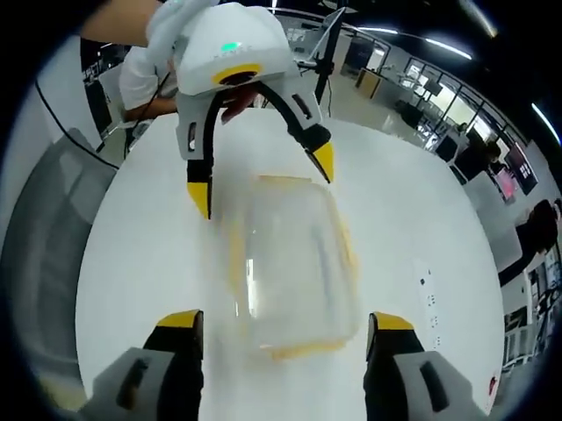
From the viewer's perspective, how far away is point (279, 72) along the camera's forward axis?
97 millimetres

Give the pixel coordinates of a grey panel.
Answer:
(44, 254)

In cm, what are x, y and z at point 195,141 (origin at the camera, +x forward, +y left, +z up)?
(13.9, 7.6, 7.3)

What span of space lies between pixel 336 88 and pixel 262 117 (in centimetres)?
378.8

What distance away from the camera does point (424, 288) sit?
0.783 ft

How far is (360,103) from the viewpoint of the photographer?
2744 millimetres

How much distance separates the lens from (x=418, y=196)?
36.9 cm

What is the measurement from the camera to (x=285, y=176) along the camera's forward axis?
31.4cm

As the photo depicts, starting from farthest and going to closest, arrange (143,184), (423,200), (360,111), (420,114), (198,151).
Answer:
(420,114)
(360,111)
(423,200)
(143,184)
(198,151)

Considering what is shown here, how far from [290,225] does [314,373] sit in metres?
0.202

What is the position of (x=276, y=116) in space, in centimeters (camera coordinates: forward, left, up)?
(43.8, 1.5, 29.1)

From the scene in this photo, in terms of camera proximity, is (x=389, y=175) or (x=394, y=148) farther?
(x=394, y=148)

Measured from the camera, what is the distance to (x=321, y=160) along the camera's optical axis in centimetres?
16.9

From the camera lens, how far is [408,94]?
2.720 m

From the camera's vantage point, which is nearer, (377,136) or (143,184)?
(143,184)

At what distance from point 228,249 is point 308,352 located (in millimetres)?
164

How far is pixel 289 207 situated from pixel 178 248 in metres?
0.172

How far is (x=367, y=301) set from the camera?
0.220m
